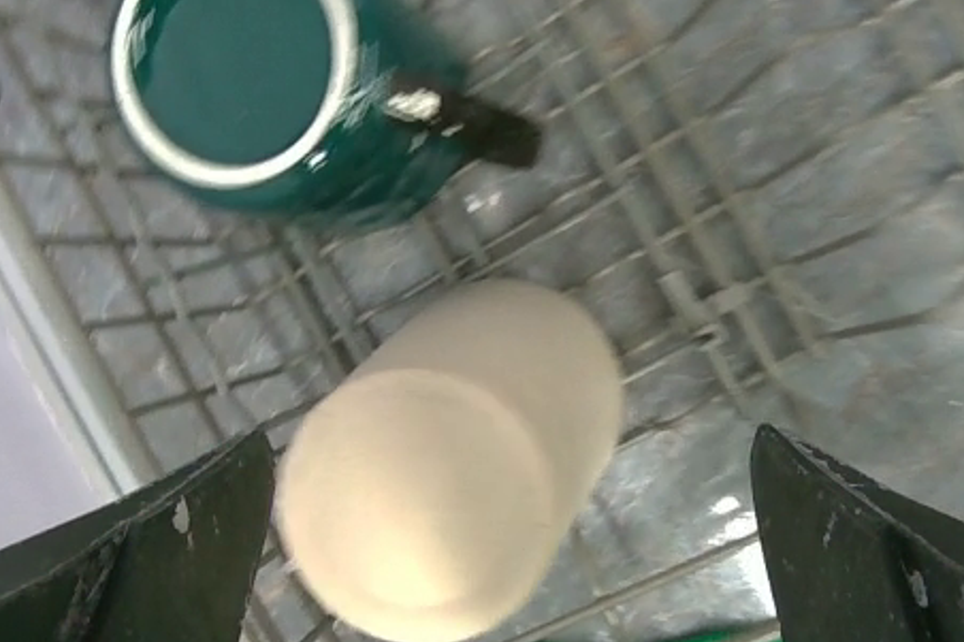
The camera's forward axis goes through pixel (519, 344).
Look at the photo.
Query: Position of the dark green mug w.r.t. the fingertips, camera axes x right, y down, z forward, in millimeters.
Result: (-60, -86, 69)
Query: Could you estimate how far the beige cup is from the gripper's fingertips in each direction? Please give signed x, y, z in millimeters, where the axes are x right, y down, z forward.
Result: (-15, 9, 21)
